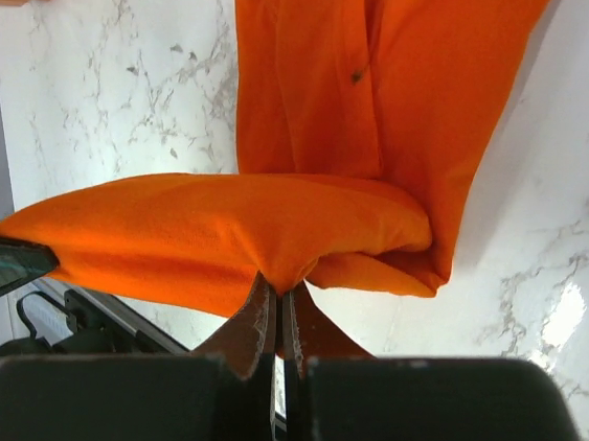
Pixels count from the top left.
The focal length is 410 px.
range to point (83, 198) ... 181 mm
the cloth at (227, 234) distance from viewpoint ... 144 mm
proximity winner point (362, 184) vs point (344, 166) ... point (362, 184)
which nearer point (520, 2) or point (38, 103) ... point (520, 2)
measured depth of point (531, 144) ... 222 mm
